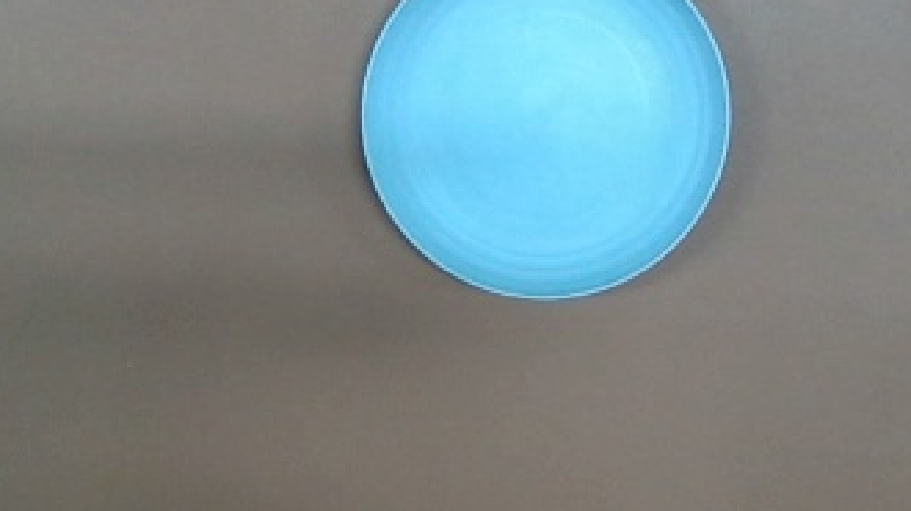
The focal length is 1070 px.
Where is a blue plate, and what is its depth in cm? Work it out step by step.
Pixel: (545, 78)
Endpoints: (363, 116), (727, 116)
Size in pixels = 727 - 363 = 364 px
True size ≈ 20.2 cm
Distance = focal length × true size / size in pixels = 1070 × 20.2 / 364 = 59.4 cm
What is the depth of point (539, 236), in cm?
61.1
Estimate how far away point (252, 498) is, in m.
0.643
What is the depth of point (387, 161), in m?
0.602
